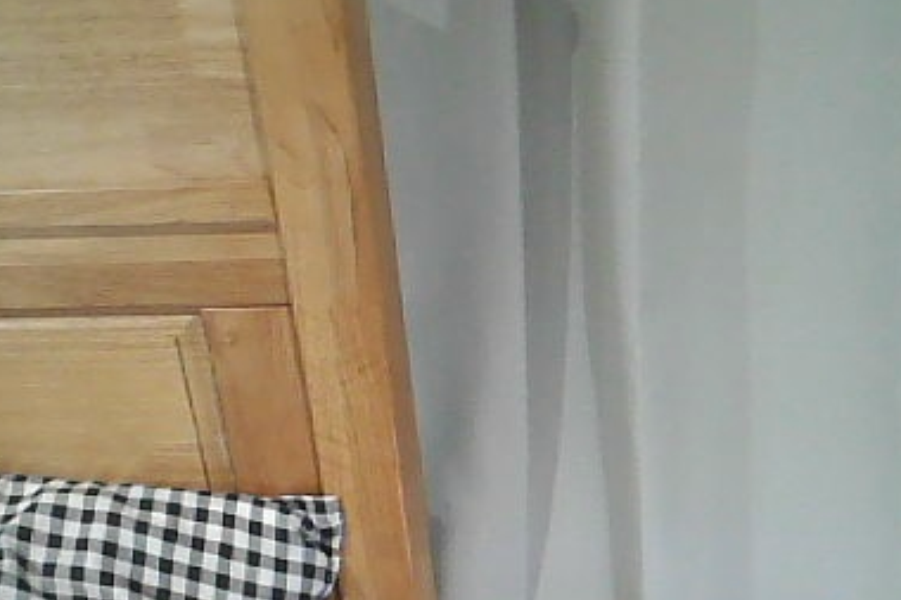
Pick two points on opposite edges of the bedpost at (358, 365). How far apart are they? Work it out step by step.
Actual size ≈ 7.2 cm
Edge pixels: (304, 372), (407, 359)
Size in pixels = sqrt((407 - 304)^2 + (372 - 359)^2) = 104 px
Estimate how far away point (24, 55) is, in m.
0.73
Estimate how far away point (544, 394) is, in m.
0.93
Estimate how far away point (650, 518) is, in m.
0.89
